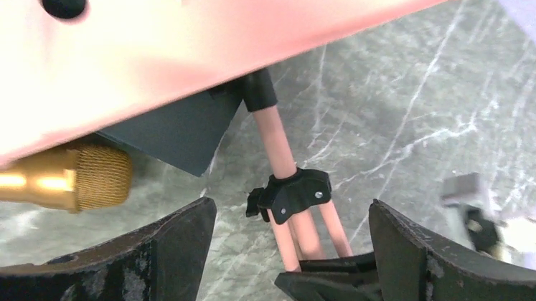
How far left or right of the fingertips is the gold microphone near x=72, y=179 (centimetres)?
13.6 centimetres left
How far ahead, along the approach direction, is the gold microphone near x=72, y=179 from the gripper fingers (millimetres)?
Approx. 31 millimetres
